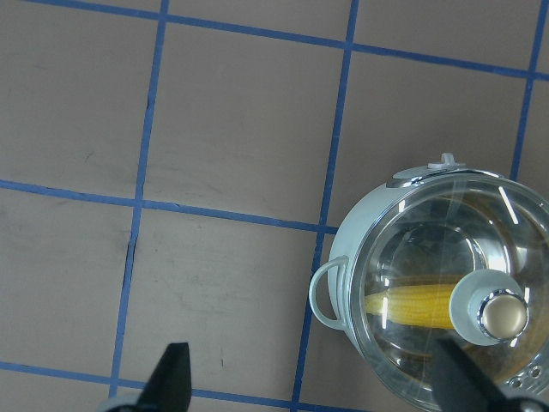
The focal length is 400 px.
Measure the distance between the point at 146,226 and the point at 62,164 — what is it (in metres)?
0.13

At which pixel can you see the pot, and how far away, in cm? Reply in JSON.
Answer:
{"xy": [347, 257], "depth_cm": 40.5}

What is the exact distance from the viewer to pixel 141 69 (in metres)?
0.51

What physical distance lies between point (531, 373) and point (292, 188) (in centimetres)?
32.8

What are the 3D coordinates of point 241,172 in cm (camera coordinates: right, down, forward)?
(-4.8, -4.3, 51.5)

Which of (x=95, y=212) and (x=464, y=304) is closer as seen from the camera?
(x=464, y=304)

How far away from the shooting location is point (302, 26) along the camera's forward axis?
50.9cm

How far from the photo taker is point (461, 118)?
1.699 feet

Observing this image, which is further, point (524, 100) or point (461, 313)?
point (524, 100)

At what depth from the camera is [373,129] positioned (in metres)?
0.52

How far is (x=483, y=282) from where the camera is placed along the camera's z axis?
0.35 m

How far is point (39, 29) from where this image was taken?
503 mm

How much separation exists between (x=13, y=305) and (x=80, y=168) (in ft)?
0.66

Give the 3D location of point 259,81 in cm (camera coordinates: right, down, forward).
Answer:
(-2.4, -16.0, 51.1)

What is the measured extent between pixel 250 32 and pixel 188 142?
163mm

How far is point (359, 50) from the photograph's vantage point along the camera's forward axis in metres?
0.51

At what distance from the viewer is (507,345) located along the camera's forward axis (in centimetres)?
43.4

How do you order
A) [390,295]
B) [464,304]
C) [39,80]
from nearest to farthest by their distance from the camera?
[464,304], [390,295], [39,80]
